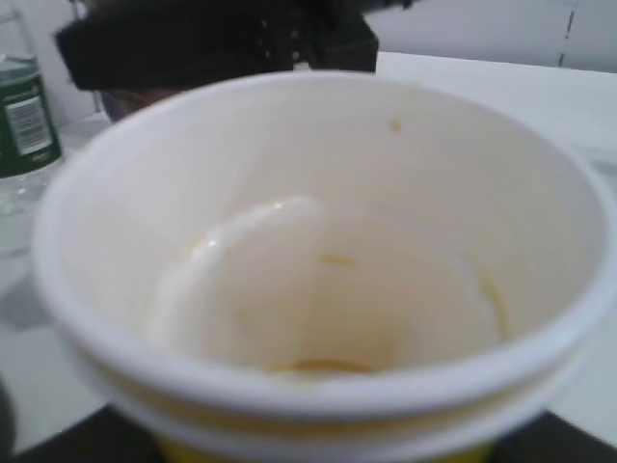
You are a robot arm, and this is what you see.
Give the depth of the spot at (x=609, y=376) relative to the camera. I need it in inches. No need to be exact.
It's roughly 7 in from the lens.
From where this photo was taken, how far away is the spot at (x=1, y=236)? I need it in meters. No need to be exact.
Depth: 0.25 m.
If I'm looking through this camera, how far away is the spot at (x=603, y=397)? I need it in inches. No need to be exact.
It's roughly 7 in from the lens.
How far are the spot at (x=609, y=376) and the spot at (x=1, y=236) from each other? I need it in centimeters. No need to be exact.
They're about 29 cm apart.
